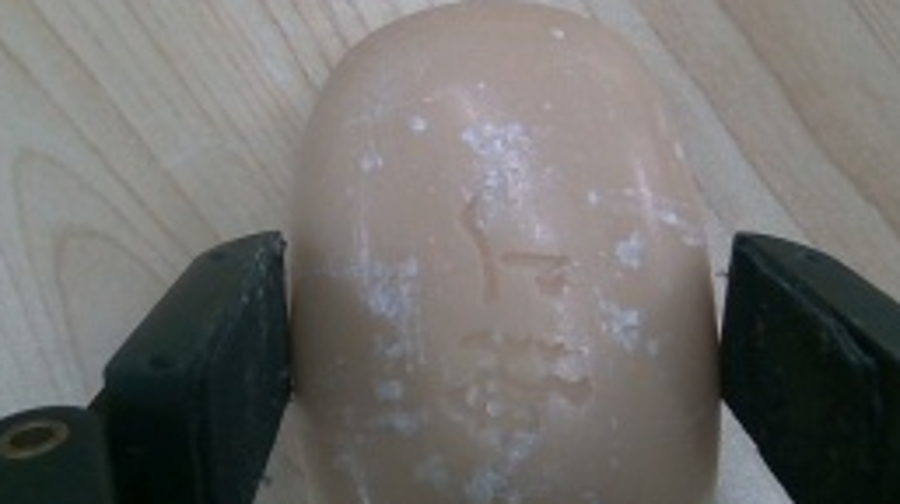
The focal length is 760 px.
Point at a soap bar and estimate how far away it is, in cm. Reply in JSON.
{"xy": [502, 309], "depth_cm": 8.0}
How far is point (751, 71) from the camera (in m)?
0.127
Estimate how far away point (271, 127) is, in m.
0.125
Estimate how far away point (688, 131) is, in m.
0.125
